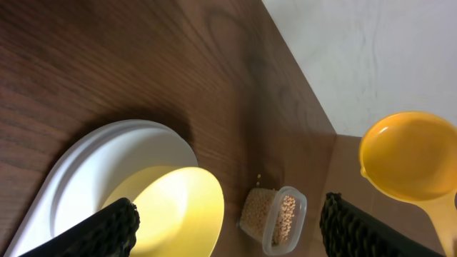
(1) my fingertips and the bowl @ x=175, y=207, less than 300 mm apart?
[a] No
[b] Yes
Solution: b
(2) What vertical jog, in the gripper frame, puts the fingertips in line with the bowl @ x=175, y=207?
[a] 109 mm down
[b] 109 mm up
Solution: a
